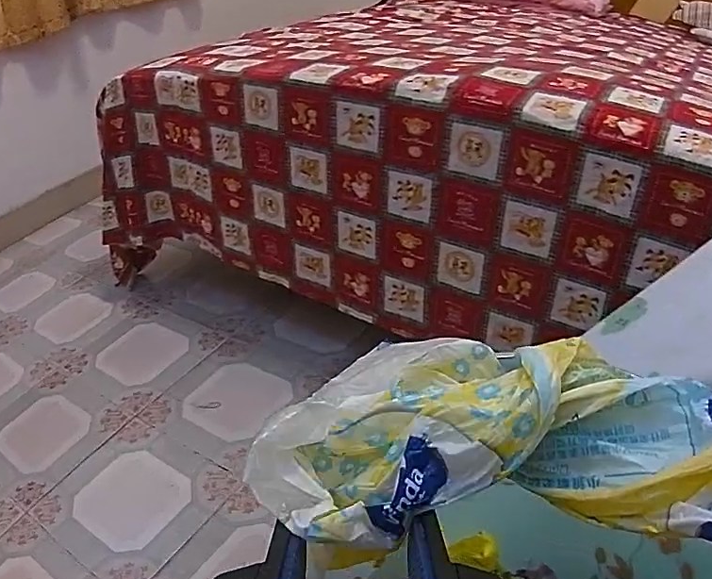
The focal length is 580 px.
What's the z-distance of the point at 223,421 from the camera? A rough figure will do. Around 108 cm
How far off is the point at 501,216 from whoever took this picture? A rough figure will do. Around 82 cm
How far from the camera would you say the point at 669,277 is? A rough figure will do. Around 41 cm
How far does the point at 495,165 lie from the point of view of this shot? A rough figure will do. Around 79 cm
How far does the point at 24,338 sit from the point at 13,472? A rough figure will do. Around 48 cm
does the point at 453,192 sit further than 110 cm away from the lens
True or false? False
